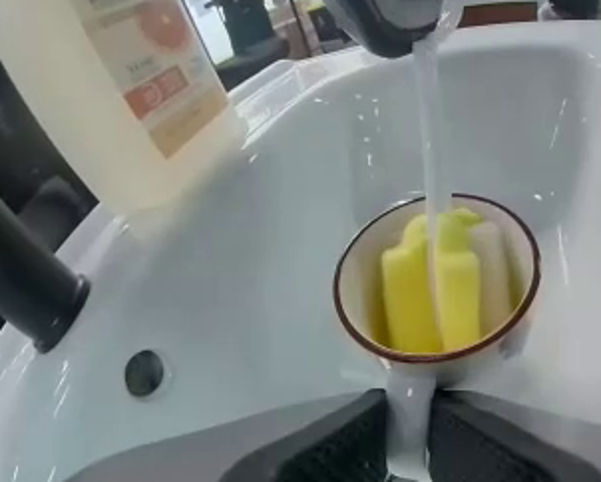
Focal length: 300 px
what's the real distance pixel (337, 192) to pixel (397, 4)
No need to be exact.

Roughly 17 centimetres.

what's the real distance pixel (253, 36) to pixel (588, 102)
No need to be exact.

Roughly 140 centimetres.

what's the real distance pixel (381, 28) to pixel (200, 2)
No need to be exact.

Roughly 520 centimetres.

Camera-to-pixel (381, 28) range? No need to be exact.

Roughly 10 centimetres.

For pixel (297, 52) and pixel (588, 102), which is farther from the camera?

Pixel (297, 52).

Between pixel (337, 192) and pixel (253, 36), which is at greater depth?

Pixel (253, 36).

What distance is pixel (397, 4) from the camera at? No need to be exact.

Roughly 9 centimetres.

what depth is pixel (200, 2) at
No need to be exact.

Roughly 382 centimetres.

